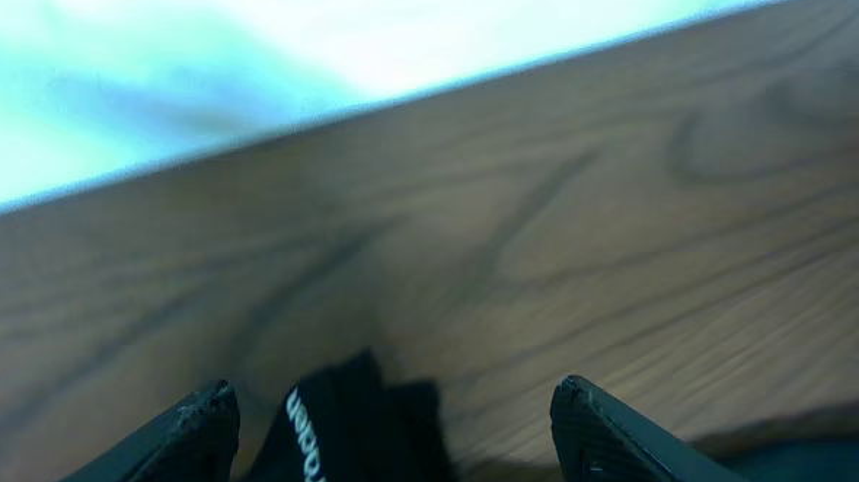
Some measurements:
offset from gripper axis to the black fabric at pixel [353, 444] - 0.015 meters to the left, 0.069 meters down.
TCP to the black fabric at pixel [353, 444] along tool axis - 0.047 meters.
